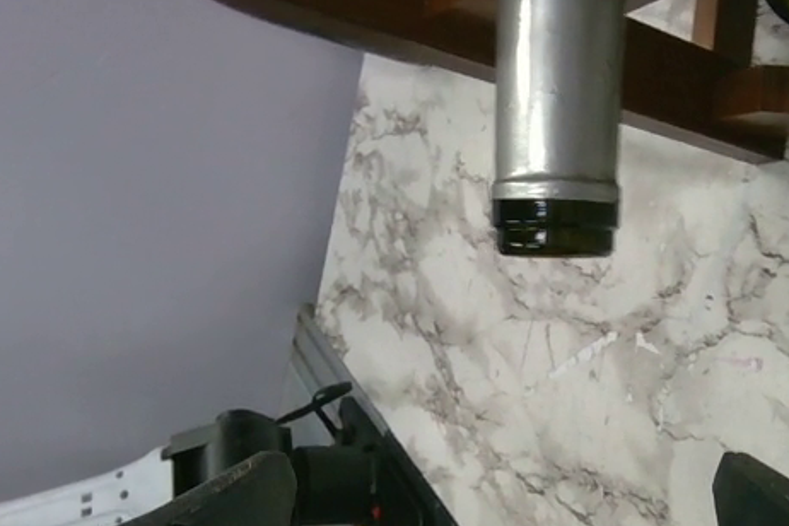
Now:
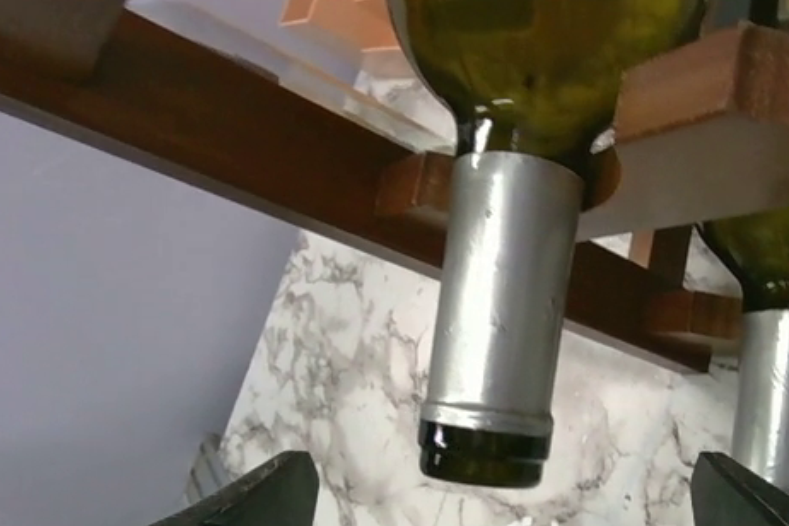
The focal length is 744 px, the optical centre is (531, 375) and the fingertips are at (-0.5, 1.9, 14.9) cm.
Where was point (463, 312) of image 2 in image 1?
[520, 86]
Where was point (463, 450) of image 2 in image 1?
[535, 221]
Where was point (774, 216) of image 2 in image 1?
out of view
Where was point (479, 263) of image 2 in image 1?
[529, 32]
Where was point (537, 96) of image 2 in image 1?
out of view
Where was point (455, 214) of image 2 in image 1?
out of view
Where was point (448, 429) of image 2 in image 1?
[518, 203]
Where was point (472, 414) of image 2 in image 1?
[539, 184]
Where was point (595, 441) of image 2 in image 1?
[673, 247]
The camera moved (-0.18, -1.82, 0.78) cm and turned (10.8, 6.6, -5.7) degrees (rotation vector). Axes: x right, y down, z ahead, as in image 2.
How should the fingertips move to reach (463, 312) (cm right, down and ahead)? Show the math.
Same point in image 1: (520, 86)
Lens distortion: small
With the camera's turn undone = (520, 86) rotated by (-10.8, -6.6, 5.7) degrees = (457, 233)
Shift in y = 233 - 312 = -79 px
Pixels from centre = 233 - 375 = -142 px
Depth = (focal length · move down - pixels from centre · move ahead) / shift = (744 · (-1.82) - (-142) · 0.78) / (-79) = (-1354.08 - (-110.76)) / (-79) = -1243.32 / (-79) = 15.7 cm
Right of the camera = (x - centre x) · depth / focal length = (463 - 531) · 15.7 / 744 = -1.4 cm
Down from the camera = (y - centre y) · depth / focal length = (312 - 375) · 15.7 / 744 = -1.3 cm
From the fingertips = (right, down, depth) - fingertips = (-1.4, -1.3, 15.7) - (-0.5, 1.9, 14.9) = (-0.9, -3.2, 0.8) cm
Is that point where the fingertips would close? no
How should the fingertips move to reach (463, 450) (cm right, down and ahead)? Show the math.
Same point in image 1: (535, 221)
Lens distortion: small
With the camera's turn undone = (535, 221) rotated by (-10.8, -6.6, 5.7) degrees = (458, 360)
Shift in y = 360 - 450 = -90 px
Pixels from centre = 360 - 375 = -15 px
Depth = (focal length · move down - pixels from centre · move ahead) / shift = (744 · (-1.82) - (-15) · 0.78) / (-90) = (-1354.08 - (-11.7)) / (-90) = -1342.38 / (-90) = 14.9 cm
Right of the camera = (x - centre x) · depth / focal length = (463 - 531) · 14.9 / 744 = -1.4 cm
Down from the camera = (y - centre y) · depth / focal length = (450 - 375) · 14.9 / 744 = 1.5 cm
From the fingertips = (right, down, depth) - fingertips = (-1.4, 1.5, 14.9) - (-0.5, 1.9, 14.9) = (-0.9, -0.4, 0.0) cm
Is that point where the fingertips would close? yes
